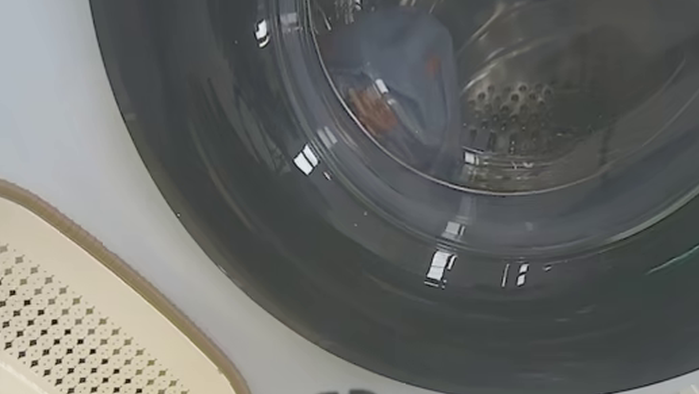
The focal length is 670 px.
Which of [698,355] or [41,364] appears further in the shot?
[41,364]

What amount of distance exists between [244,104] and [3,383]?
12.13 inches

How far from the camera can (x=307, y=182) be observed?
428 mm

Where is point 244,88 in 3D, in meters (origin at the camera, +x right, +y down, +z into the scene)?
(-0.063, -0.063, 0.409)

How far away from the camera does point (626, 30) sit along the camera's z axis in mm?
426

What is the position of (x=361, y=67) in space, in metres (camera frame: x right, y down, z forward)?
(0.009, -0.091, 0.494)

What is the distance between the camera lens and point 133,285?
0.497 meters

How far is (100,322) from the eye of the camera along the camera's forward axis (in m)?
0.509

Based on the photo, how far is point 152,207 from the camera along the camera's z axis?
0.486 m

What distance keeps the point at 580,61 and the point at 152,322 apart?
362 millimetres

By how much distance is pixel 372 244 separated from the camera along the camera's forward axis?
0.435 meters

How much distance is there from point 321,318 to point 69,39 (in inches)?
9.51

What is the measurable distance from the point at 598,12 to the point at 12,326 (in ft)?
1.573

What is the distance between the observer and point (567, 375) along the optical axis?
0.416 meters

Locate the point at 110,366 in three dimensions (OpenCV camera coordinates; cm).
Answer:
(-19.3, 13.6, 52.1)

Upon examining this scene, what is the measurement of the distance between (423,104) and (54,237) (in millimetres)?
287

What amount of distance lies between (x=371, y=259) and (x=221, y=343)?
0.169 metres

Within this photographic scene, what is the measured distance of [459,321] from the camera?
429 millimetres

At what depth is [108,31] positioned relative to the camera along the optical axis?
15.55 inches

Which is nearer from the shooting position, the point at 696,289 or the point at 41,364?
the point at 696,289
